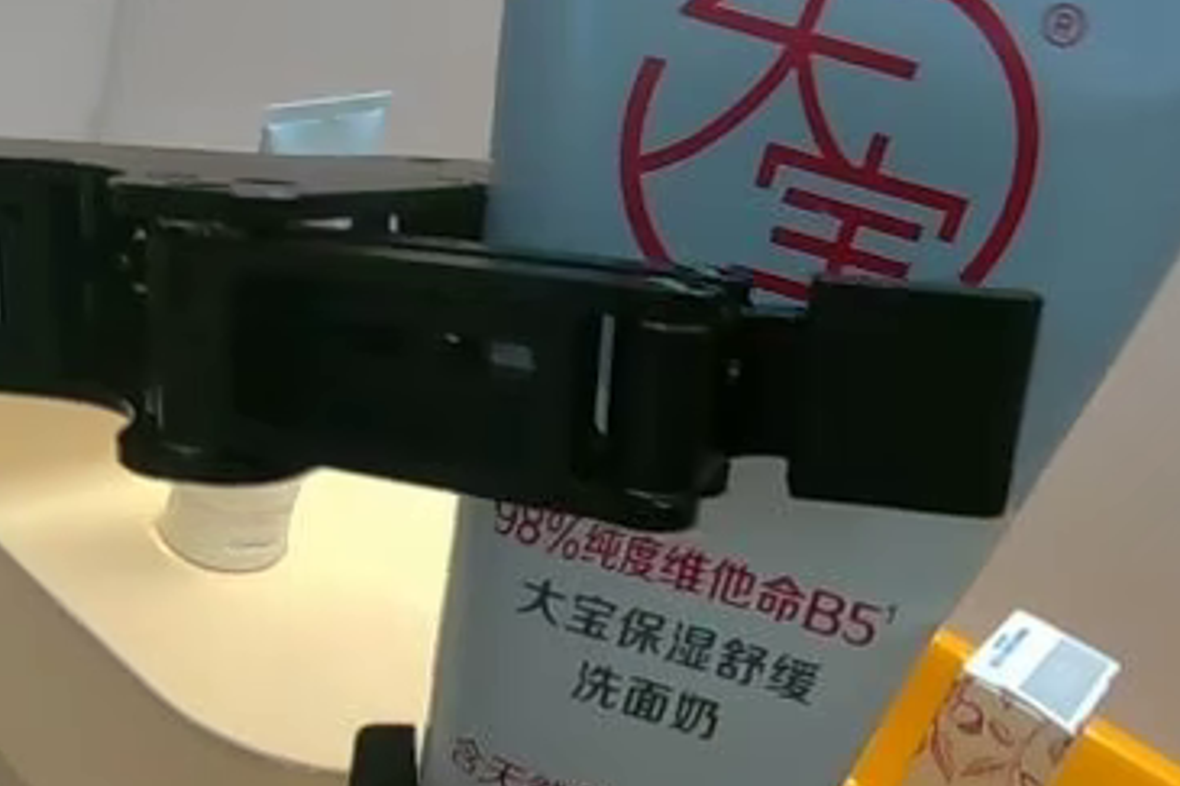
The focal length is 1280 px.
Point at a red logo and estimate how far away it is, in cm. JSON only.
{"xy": [877, 205], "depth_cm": 11.8}
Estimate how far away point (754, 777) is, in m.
0.140
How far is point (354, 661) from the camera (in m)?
0.458
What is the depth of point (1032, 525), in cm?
49.6
